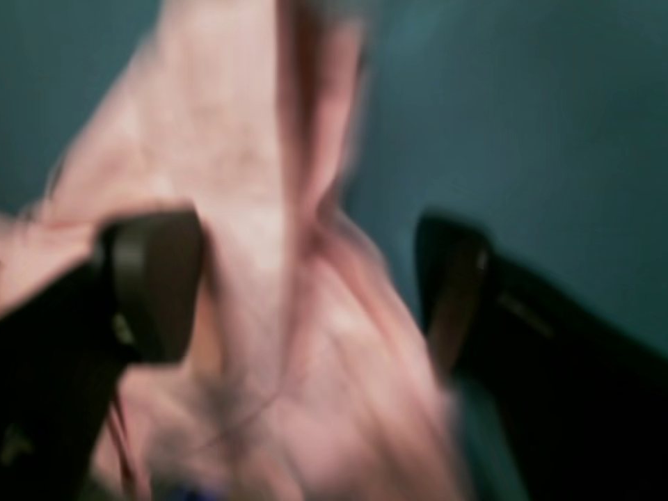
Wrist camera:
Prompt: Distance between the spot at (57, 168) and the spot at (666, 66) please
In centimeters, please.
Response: 36.9cm

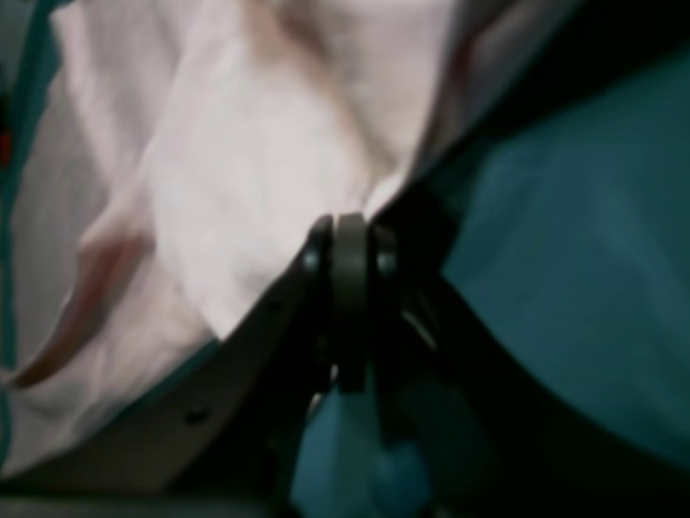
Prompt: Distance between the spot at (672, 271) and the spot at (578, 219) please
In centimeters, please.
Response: 2.5cm

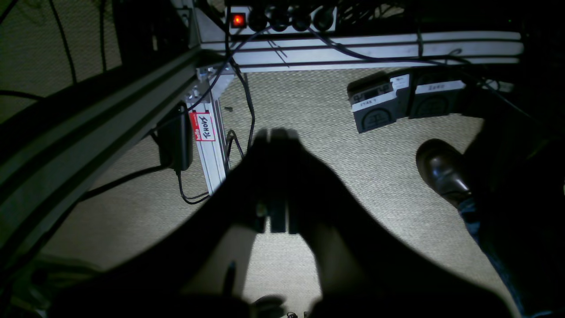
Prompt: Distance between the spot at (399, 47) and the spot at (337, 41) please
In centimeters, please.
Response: 8.9cm

